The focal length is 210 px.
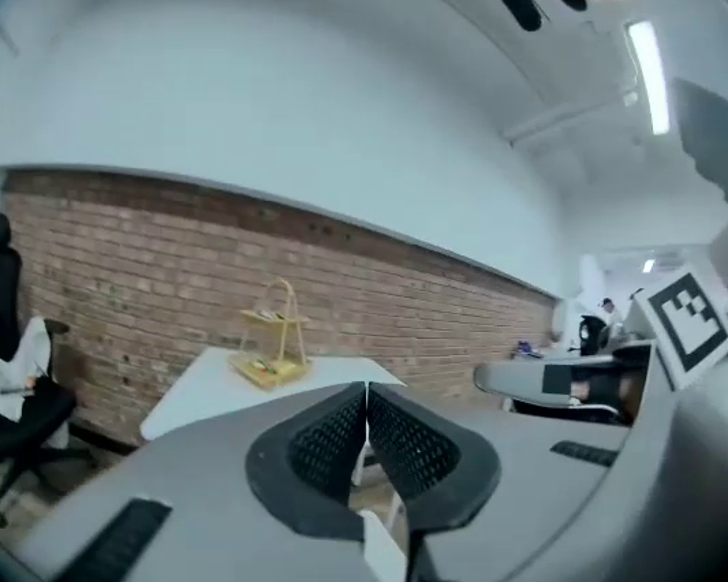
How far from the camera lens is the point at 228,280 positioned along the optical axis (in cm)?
81.7

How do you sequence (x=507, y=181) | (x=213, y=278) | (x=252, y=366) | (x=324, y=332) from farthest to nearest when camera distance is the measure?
(x=507, y=181) → (x=324, y=332) → (x=213, y=278) → (x=252, y=366)

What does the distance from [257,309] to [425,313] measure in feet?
3.101

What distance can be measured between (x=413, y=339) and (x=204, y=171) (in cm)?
135.7

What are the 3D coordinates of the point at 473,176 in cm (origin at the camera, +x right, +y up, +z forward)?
(78.3, 81.0, 125.7)

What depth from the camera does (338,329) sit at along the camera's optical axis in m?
1.032

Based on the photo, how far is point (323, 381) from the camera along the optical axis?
73.2 centimetres

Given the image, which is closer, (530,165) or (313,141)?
(313,141)

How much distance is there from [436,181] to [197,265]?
4.387 ft

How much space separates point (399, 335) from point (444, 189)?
3.049ft

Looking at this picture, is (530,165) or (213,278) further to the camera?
(530,165)

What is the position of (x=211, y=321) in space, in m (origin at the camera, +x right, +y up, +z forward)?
(-0.674, -0.141, 0.790)

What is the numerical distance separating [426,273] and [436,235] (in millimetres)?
250

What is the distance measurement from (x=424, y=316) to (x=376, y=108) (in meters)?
1.265

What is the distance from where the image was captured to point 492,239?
134.7cm

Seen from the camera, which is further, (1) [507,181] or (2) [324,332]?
(1) [507,181]

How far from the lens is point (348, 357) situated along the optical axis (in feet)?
3.478

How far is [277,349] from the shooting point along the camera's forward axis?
84.4 centimetres

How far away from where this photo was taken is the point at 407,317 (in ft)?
3.944

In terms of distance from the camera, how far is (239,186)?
707 mm

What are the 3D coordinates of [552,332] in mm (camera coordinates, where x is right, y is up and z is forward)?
(2494, -577, 2168)

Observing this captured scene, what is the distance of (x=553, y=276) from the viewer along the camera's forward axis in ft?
6.251

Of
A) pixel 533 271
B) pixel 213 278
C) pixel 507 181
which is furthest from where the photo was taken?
pixel 533 271
